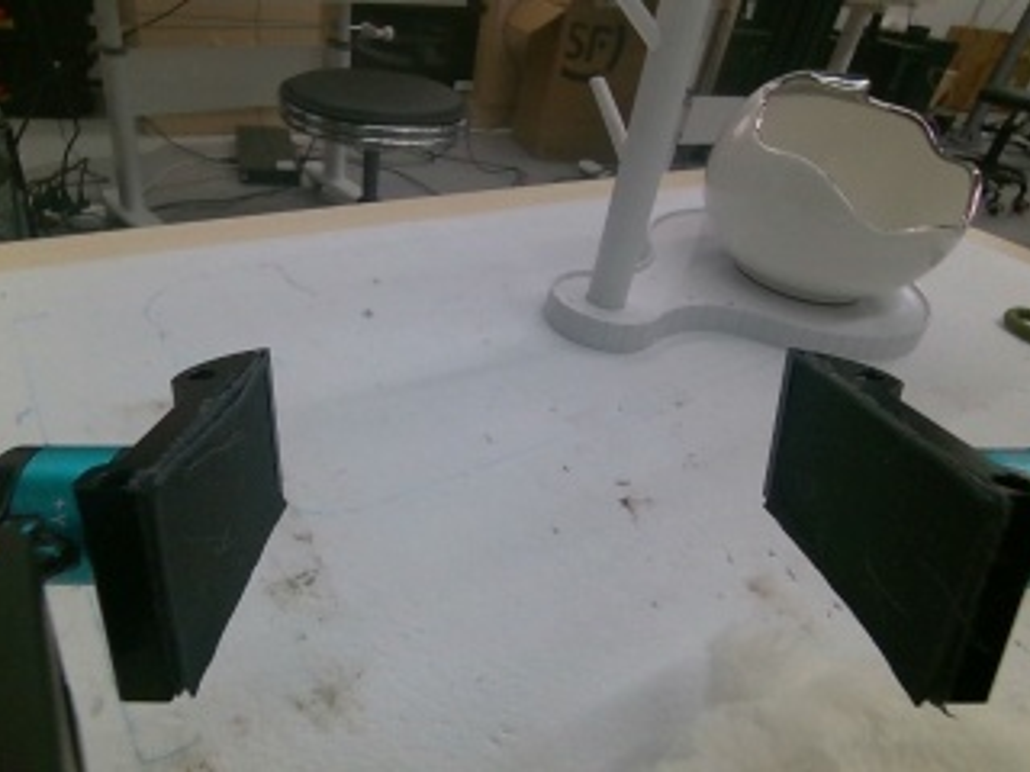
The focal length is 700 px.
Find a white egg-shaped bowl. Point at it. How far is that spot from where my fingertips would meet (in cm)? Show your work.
Where the fingertips would meet: at (523, 432), depth ~ 11.4 cm
White egg-shaped bowl: at (841, 201), depth ~ 32.9 cm
Ahead = object depth - fingertip depth = 32.9 - 11.4 = 21.5 cm
Right of the fingertips ~ 16.9 cm
Down from the fingertips ~ -9.5 cm
Distance = sqrt(ahead**2 + right**2 + down**2) = sqrt(21.5**2 + 16.9**2 + (-9.5)**2) = 29.0 cm
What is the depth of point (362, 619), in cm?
20.1
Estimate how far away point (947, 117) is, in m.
3.499
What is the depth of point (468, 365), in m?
0.315
